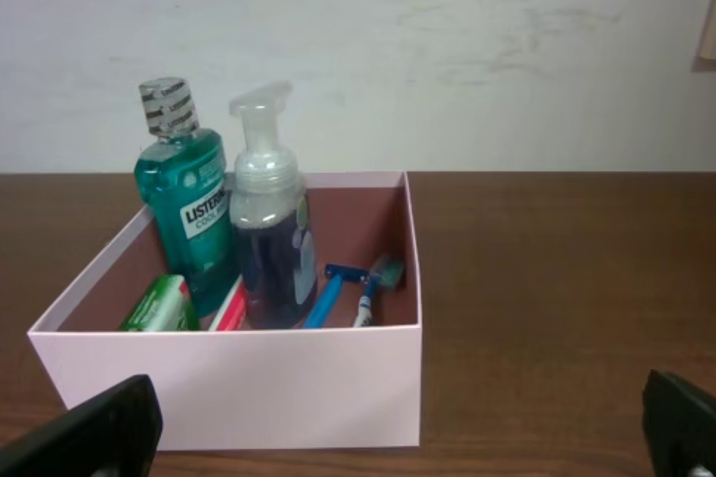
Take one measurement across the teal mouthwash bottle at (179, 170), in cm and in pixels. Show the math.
Physical size ≈ 17.3 cm
Opposite edges: (169, 79), (197, 315)
Apparent size = √((197 - 169)² + (315 - 79)²) = 238 px
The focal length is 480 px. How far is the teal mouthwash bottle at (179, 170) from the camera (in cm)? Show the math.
Depth = focal length · physical size / apparent size = 480 · 17.3 / 238 = 34.9 cm
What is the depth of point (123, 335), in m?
0.224
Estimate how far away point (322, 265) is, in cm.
42.2
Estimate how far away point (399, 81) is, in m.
0.575
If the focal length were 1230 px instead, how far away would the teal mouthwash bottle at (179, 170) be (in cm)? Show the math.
Depth = focal length · physical size / apparent size = 1230 · 17.3 / 238 = 89.4 cm
